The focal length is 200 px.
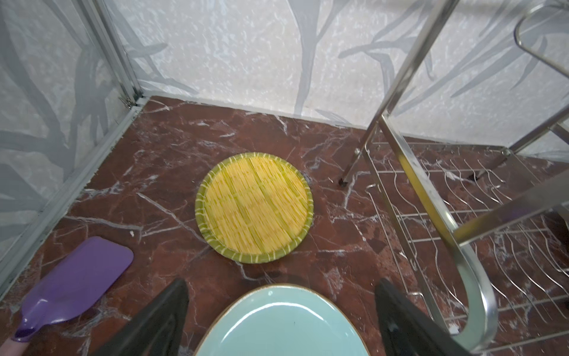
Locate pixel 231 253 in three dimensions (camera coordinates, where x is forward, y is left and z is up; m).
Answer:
(0.257, 0.067, -0.092)

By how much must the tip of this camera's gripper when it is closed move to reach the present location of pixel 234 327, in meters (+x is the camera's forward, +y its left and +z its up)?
(0.126, 0.053, -0.104)

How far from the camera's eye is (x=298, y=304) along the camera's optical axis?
9.51 inches

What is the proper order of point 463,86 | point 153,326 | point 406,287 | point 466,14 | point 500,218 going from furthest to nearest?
point 463,86 > point 466,14 > point 406,287 > point 500,218 > point 153,326

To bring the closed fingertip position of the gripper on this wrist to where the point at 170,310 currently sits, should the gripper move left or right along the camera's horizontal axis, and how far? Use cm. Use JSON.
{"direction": "left", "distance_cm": 4.5}

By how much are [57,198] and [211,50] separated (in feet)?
1.195

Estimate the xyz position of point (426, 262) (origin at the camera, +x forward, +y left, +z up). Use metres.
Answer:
(0.316, -0.227, -0.126)

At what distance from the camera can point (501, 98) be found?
1.481 feet

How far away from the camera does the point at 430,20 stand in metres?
0.184

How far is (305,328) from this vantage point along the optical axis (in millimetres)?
234

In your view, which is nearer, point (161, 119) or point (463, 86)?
point (161, 119)

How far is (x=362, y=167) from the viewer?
412 mm

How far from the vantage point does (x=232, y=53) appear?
0.409 m

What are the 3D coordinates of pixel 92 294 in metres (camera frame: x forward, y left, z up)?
(0.222, 0.213, -0.122)

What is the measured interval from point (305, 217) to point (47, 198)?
425 millimetres

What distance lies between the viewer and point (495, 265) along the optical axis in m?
0.333

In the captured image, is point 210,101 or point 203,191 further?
point 210,101

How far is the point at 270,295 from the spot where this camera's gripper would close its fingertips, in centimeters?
16.8

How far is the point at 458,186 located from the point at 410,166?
1.038ft

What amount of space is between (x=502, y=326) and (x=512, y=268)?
0.348ft

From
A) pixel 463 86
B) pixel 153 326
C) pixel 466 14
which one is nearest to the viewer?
pixel 153 326

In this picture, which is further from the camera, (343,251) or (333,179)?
(333,179)

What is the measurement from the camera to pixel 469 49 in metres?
0.385

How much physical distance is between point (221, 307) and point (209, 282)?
0.033 meters

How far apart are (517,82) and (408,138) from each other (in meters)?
0.226

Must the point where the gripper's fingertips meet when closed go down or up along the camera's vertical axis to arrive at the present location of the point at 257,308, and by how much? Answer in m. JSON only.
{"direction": "down", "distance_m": 0.092}

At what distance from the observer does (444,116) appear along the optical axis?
49.0 cm
